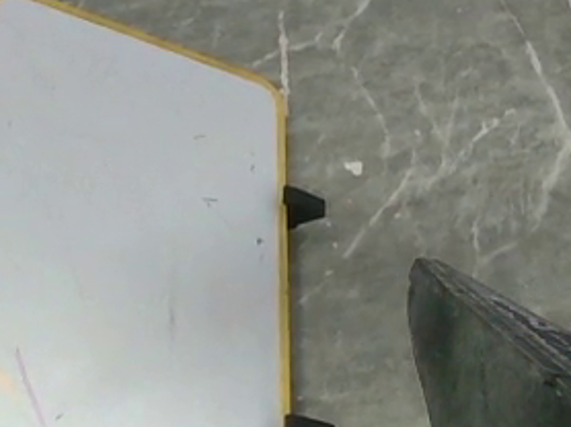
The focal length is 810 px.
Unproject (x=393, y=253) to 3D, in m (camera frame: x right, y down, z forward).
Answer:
(0.068, 0.025, 0.531)

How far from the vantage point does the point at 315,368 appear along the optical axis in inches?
19.44

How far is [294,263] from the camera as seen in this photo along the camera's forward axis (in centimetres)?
52.9

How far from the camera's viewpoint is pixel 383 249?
0.533 meters

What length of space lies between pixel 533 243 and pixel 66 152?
0.977 feet

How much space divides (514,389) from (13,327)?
12.93 inches

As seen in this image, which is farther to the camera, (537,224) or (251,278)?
(537,224)

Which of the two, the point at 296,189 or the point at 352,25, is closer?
the point at 296,189

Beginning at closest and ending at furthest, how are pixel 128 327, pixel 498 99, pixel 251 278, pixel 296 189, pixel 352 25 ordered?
pixel 128 327, pixel 251 278, pixel 296 189, pixel 498 99, pixel 352 25

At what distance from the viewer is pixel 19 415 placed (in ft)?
1.218

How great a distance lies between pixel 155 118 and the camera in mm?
495

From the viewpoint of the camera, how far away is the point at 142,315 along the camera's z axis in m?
0.430

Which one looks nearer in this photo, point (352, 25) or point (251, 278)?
point (251, 278)

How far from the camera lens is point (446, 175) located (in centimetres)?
56.0

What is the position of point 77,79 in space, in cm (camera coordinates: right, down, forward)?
(-12.7, -8.2, 47.5)

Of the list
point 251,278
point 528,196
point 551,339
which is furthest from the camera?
point 528,196

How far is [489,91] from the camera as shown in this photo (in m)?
0.595

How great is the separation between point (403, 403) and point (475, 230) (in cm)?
12.6

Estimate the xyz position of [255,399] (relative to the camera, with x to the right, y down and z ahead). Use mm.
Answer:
(-17, 101, 445)

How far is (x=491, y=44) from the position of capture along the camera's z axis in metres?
0.617

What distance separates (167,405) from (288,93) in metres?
0.269

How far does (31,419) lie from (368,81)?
1.152 ft

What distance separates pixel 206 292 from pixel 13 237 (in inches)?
4.48
